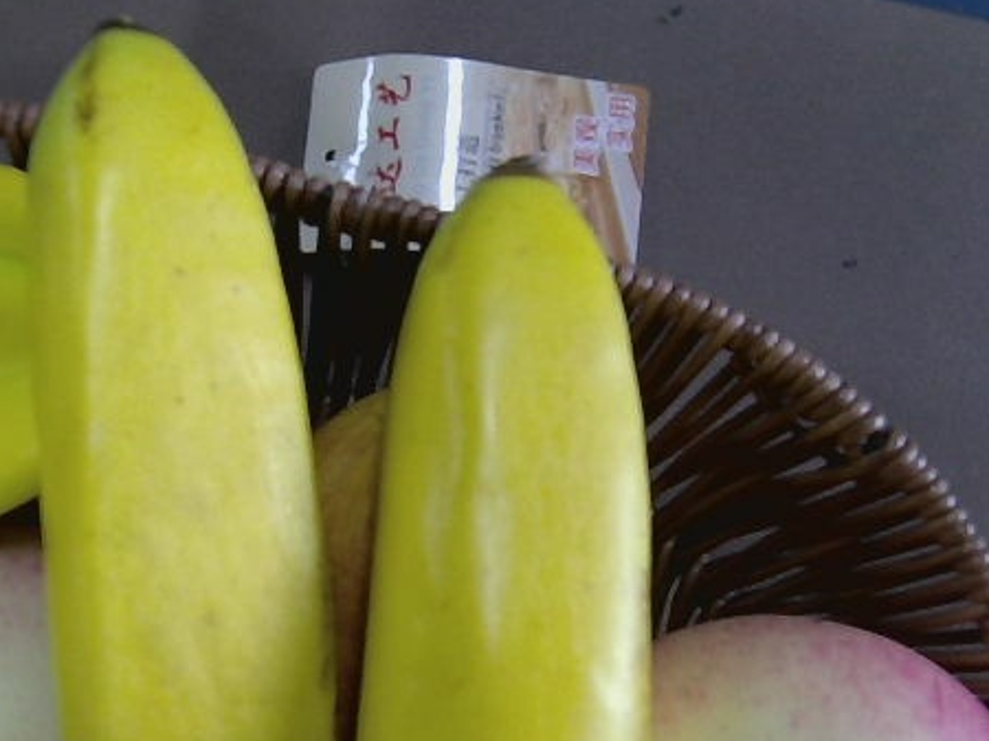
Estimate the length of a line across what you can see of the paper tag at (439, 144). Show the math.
Physical size ≈ 7.2 cm
Edges: (311, 124), (643, 176)
Size in the image = √((643 − 311)² + (176 − 124)²) = 336 px
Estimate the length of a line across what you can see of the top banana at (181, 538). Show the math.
Physical size ≈ 3.4 cm
Edges: (47, 537), (320, 540)
Size in the image = √((320 − 47)² + (540 − 537)²) = 273 px
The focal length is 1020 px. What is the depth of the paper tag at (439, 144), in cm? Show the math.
Distance = focal length × physical size / size in the image = 1020 × 7.2 / 336 = 21.9 cm
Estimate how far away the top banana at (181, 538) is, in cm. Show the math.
Distance = focal length × physical size / size in the image = 1020 × 3.4 / 273 = 12.7 cm
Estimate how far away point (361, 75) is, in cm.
21.8
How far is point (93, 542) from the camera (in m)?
0.124
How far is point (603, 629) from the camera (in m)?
0.124
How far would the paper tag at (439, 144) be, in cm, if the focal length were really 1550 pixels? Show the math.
Distance = focal length × physical size / size in the image = 1550 × 7.2 / 336 = 33.2 cm
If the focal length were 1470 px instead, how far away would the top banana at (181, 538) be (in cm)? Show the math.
Distance = focal length × physical size / size in the image = 1470 × 3.4 / 273 = 18.3 cm
